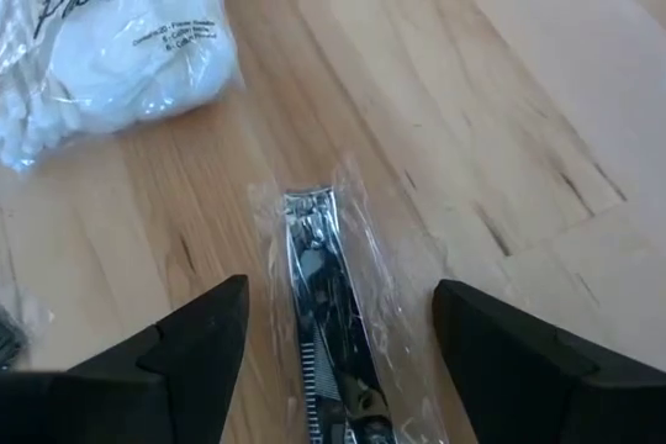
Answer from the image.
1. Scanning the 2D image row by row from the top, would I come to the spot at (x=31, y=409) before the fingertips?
no
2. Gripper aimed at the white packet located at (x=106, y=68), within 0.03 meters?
no
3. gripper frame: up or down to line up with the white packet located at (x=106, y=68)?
up
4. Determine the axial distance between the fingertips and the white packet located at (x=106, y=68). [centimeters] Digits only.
2.1
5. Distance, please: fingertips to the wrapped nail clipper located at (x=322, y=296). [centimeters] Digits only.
1.6
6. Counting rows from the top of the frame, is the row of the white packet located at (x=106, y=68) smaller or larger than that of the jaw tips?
smaller
